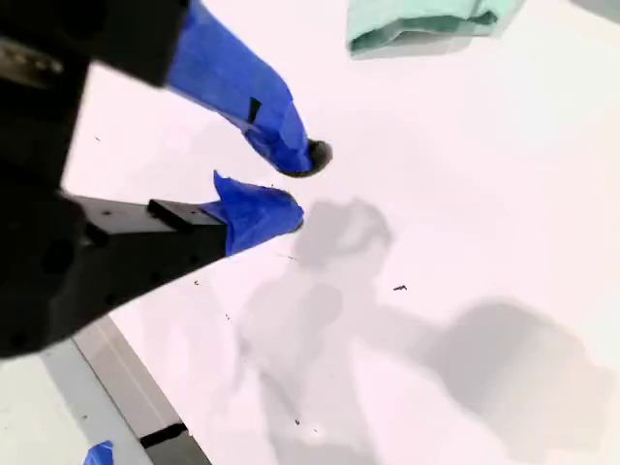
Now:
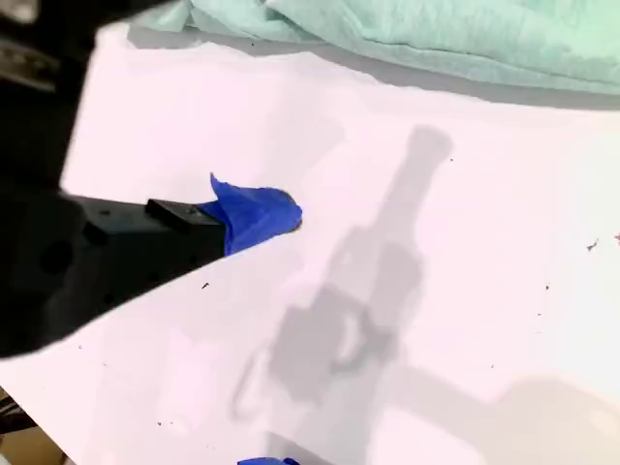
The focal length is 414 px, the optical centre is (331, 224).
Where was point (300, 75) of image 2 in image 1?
out of view
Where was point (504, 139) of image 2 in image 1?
out of view
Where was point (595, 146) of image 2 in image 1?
out of view
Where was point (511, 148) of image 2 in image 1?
out of view
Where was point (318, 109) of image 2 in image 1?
out of view
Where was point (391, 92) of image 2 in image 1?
out of view
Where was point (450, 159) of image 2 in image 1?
out of view
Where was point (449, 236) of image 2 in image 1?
out of view
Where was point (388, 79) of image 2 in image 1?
out of view
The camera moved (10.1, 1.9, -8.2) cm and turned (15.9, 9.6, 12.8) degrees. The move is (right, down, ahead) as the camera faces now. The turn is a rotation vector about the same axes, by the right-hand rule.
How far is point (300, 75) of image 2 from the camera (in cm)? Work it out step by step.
In image 1: out of view, so can't triangulate
Depth ≈ 25.2 cm
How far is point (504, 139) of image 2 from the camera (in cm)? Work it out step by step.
In image 1: out of view, so can't triangulate
Depth ≈ 18.2 cm
